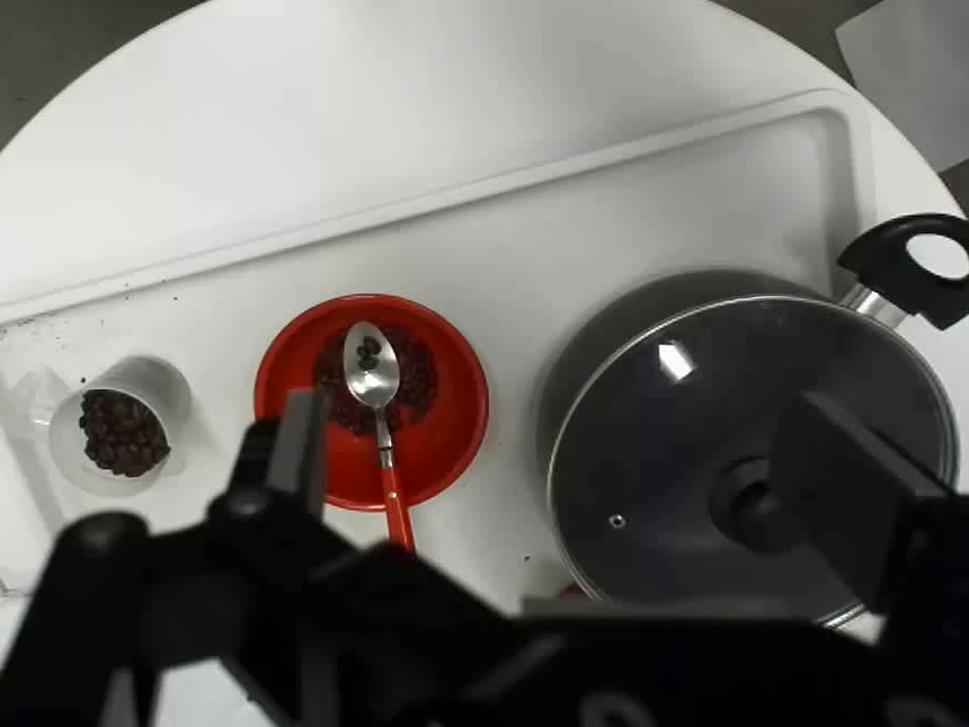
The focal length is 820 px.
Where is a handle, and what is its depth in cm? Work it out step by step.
Location: (927, 295)
Edge pixels: (894, 305), (949, 216)
Apparent size = √((949 − 894)² + (305 − 216)²) = 105 px
True size ≈ 5.9 cm
Distance from the camera = focal length × true size / apparent size = 820 × 5.9 / 105 = 46.1 cm
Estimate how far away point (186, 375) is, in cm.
62.6
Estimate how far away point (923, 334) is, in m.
0.59
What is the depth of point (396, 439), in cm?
62.1
